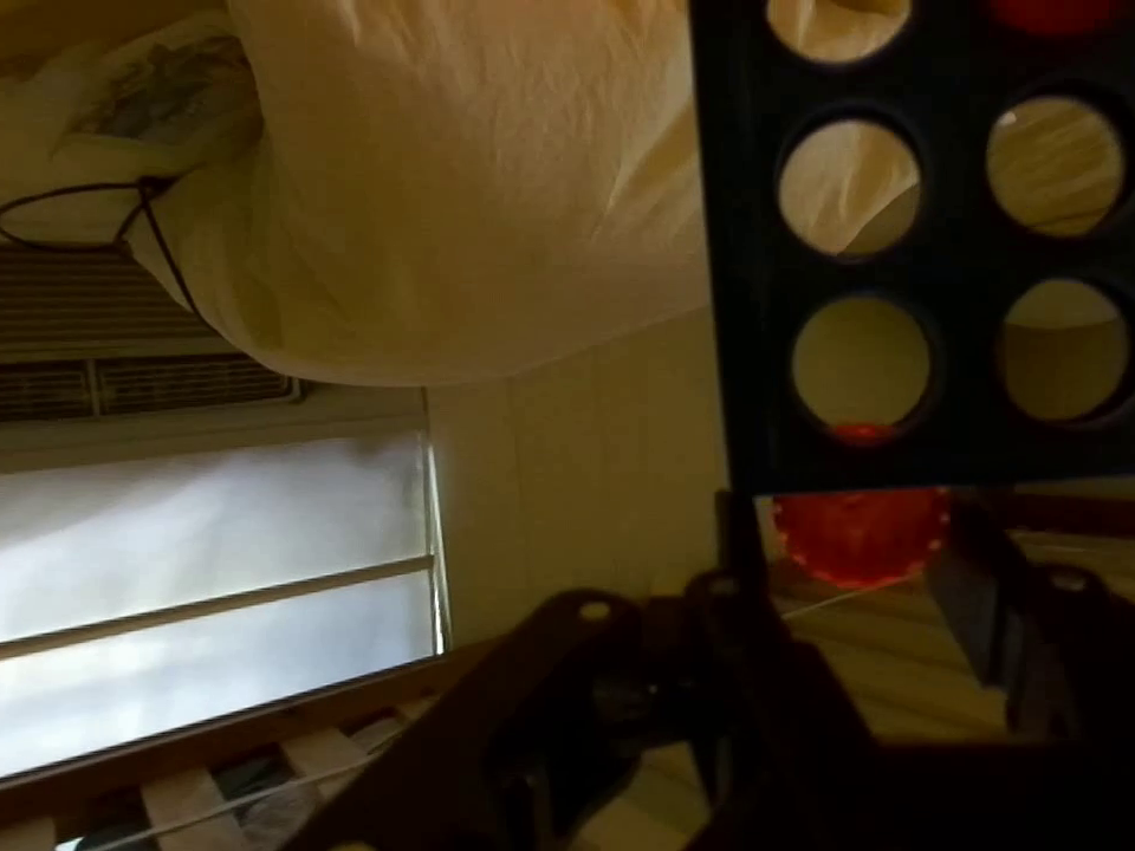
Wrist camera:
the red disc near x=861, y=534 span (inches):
1
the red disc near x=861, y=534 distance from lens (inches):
6
